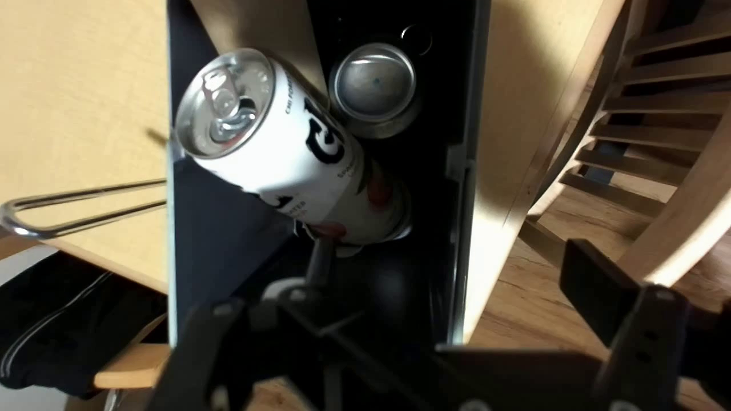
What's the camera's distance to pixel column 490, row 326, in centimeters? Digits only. 132.1
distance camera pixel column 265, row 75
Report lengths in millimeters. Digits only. 179
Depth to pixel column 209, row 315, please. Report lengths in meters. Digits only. 0.103
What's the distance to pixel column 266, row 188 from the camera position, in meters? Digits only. 0.201
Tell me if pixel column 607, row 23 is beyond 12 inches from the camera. Yes.
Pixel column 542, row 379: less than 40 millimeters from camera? No.
